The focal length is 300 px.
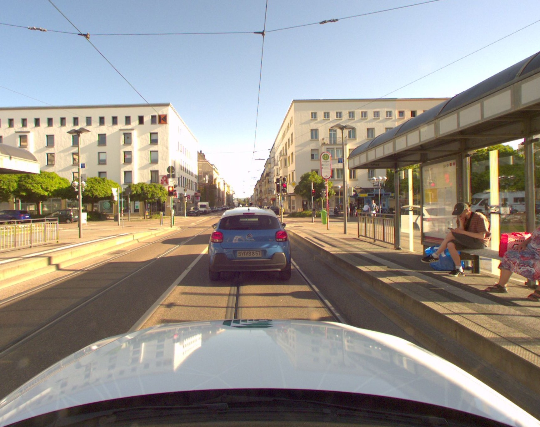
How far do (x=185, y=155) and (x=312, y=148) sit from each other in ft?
84.2

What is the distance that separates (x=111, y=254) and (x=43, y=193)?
109 ft

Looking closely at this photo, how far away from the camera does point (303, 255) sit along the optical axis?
9155mm

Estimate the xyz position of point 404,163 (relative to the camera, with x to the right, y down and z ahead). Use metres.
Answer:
(3.54, -1.33, 8.42)

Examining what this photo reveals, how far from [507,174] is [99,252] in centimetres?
4505

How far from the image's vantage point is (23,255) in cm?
759

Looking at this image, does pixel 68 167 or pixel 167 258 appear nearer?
pixel 167 258

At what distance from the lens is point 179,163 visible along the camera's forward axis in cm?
4988

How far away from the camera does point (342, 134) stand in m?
13.3

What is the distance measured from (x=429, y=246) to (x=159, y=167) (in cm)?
4645

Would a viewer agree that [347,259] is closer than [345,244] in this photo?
Yes

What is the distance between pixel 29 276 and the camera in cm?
626

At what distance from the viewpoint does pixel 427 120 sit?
4914 millimetres

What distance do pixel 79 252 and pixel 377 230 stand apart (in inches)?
364

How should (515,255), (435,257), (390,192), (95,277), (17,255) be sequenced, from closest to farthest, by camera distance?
(515,255) < (435,257) < (95,277) < (17,255) < (390,192)

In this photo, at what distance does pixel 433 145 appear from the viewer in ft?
22.9

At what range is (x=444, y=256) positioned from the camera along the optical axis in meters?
5.89

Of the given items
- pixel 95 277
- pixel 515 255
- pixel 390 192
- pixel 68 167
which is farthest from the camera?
pixel 68 167

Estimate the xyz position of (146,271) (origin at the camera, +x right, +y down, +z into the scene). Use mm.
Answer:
(-3002, 1371, 7096)

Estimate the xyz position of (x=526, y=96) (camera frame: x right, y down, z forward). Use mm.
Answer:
(2575, -1178, 3280)

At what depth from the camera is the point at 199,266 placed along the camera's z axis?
7546 millimetres

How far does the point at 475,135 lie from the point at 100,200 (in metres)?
41.6

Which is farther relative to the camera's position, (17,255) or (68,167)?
(68,167)
